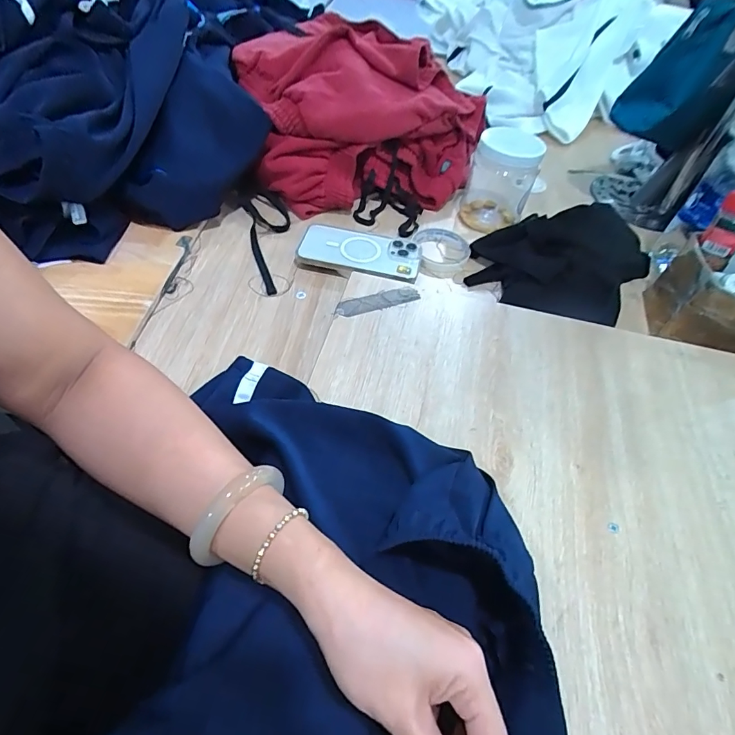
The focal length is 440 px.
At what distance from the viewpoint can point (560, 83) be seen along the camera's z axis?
878 mm

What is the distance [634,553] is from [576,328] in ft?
0.797

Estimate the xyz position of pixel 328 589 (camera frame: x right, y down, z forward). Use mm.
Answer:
(-21, 117, 230)

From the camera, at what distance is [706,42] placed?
0.559 metres

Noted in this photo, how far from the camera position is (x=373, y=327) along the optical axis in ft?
1.547

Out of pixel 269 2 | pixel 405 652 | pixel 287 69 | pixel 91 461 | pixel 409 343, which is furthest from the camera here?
pixel 269 2

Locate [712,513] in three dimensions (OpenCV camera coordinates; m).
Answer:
(0.294, 0.124, 0.370)

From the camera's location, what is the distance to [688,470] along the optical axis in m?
0.398

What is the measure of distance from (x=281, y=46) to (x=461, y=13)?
0.743m

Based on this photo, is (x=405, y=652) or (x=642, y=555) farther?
(x=642, y=555)

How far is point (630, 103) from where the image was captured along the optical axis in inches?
25.64

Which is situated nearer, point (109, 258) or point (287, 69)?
point (109, 258)

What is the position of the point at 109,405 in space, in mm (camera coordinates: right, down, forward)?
(-166, 25, 280)

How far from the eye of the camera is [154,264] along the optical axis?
0.548m

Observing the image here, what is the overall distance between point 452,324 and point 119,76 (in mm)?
551

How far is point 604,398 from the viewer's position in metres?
0.438

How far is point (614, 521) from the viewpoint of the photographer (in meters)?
0.359

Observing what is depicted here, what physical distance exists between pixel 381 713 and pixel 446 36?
1425 millimetres

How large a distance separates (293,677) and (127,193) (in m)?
0.581

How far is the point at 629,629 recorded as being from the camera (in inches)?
12.17

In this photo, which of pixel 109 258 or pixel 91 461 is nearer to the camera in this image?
pixel 91 461

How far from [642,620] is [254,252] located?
1.847 ft

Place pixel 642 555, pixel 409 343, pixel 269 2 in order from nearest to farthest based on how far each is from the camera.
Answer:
pixel 642 555
pixel 409 343
pixel 269 2
